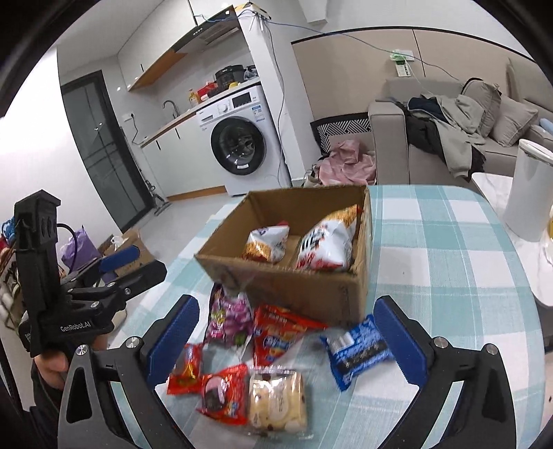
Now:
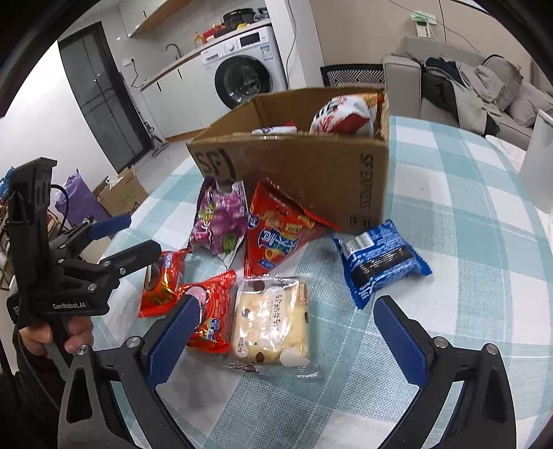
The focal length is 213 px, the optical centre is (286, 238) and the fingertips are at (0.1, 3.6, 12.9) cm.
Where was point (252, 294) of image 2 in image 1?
[261, 383]
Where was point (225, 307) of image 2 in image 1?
[242, 392]
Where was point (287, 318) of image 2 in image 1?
[289, 400]
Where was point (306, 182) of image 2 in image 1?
[297, 299]
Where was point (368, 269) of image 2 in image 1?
[348, 363]
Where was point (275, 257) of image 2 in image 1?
[277, 354]
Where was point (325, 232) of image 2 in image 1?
[317, 330]
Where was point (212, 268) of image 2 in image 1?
[227, 358]
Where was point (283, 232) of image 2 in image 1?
[282, 337]
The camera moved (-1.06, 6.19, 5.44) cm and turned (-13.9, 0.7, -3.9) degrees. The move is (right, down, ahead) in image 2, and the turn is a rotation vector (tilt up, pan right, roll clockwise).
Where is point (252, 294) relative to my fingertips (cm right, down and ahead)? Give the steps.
Match in image 1: (261, 383)
Lens distortion: too large to triangulate
Estimated depth ≈ 18.0 cm
Right of the camera ≈ -3.0 cm
Down from the camera ≈ 4.9 cm
From the fingertips = (right, down, depth) - fingertips = (-3.0, 4.9, 18.0) - (0.1, 3.6, 12.9) = (-3.1, 1.3, 5.1) cm
Is that point where the fingertips would close? no
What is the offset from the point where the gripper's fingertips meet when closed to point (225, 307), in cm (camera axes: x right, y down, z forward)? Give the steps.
Match in image 1: (242, 392)
Lens distortion: too large to triangulate
Estimated depth ≈ 17.3 cm
Right of the camera ≈ -5.3 cm
Down from the camera ≈ 6.0 cm
From the fingertips = (right, down, depth) - fingertips = (-5.3, 6.0, 17.3) - (0.1, 3.6, 12.9) = (-5.4, 2.4, 4.4) cm
Is that point where the fingertips would close? no
